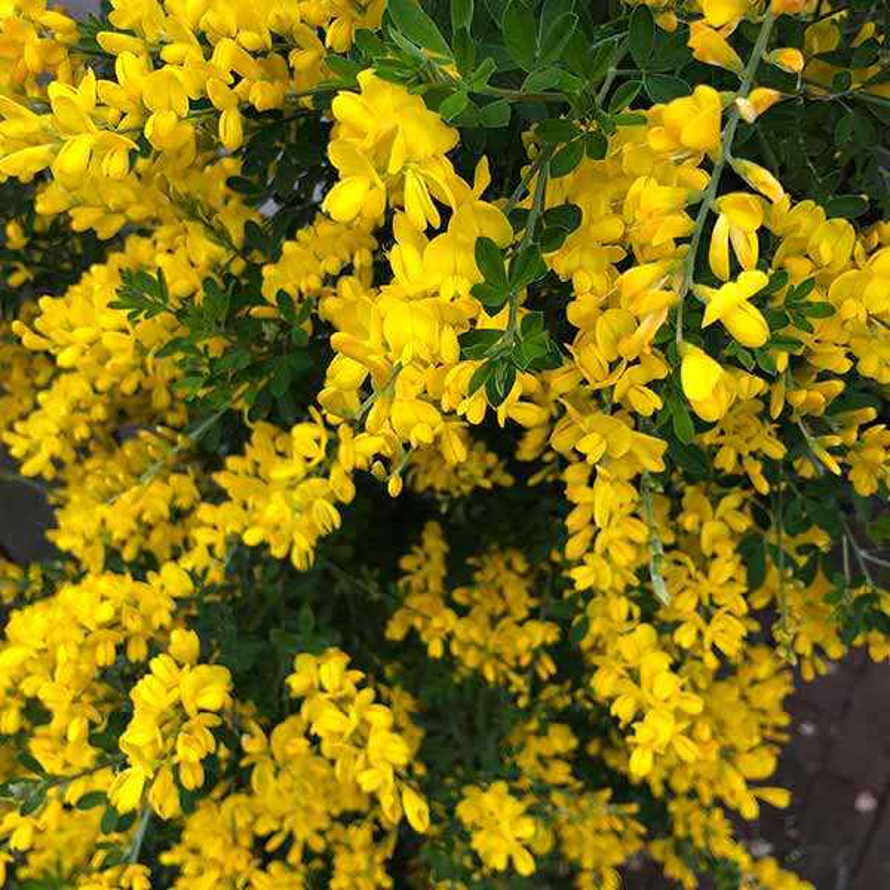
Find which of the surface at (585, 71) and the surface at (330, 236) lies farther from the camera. The surface at (330, 236) is the more distant one.
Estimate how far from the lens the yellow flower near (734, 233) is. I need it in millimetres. About 250 mm from the camera.
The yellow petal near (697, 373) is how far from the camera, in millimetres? 254 mm from the camera.
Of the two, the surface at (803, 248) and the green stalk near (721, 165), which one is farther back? The surface at (803, 248) sits farther back.
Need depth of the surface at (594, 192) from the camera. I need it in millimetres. Close to 286 mm.
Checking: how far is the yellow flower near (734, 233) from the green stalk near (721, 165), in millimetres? They're about 13 mm apart.
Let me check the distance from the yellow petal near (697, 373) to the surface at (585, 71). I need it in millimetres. Around 66 mm.
